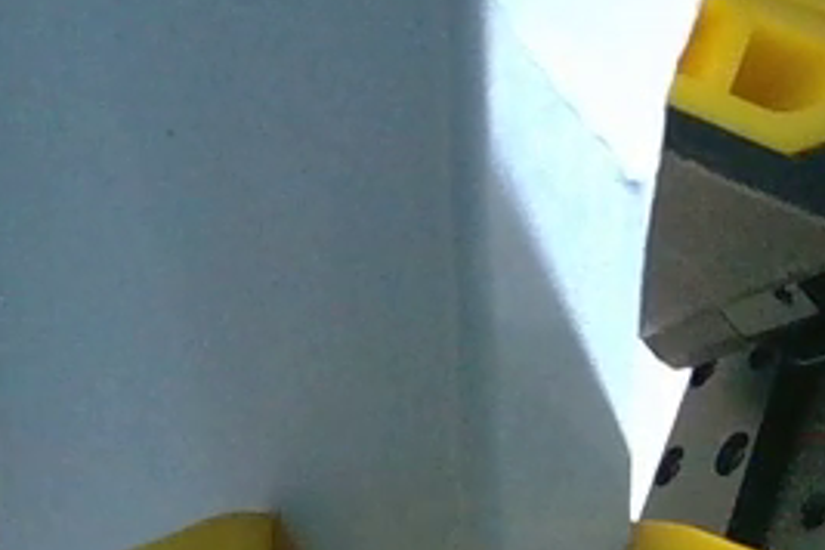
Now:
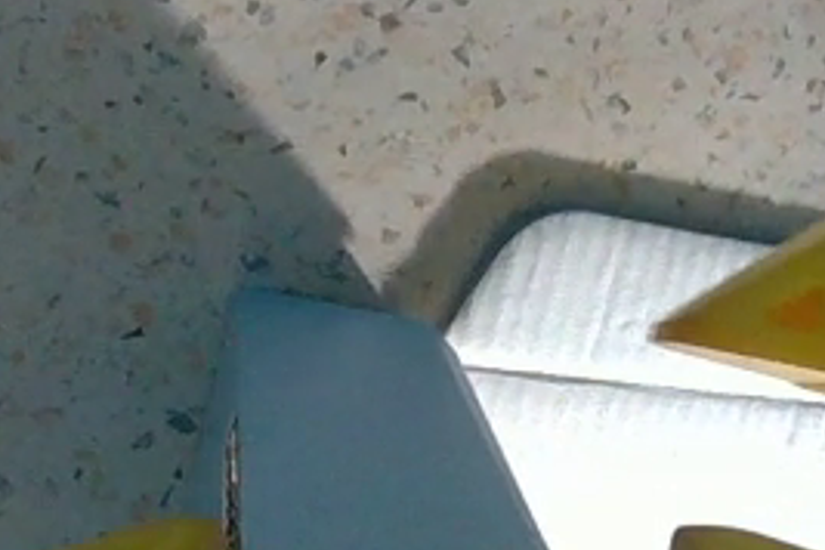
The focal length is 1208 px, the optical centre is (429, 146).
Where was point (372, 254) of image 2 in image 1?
hidden
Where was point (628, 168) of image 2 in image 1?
out of view
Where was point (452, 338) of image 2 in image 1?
hidden
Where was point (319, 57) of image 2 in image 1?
out of view
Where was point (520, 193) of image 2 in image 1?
out of view
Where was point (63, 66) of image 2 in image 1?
out of view
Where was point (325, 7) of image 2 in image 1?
out of view
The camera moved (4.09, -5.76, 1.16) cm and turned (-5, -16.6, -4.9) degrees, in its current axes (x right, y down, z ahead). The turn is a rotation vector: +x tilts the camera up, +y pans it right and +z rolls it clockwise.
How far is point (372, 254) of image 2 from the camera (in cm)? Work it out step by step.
In image 1: hidden, so can't triangulate
Estimated depth ≈ 18.6 cm
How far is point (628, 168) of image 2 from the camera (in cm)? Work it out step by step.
In image 1: out of view, so can't triangulate
Estimated depth ≈ 19.9 cm
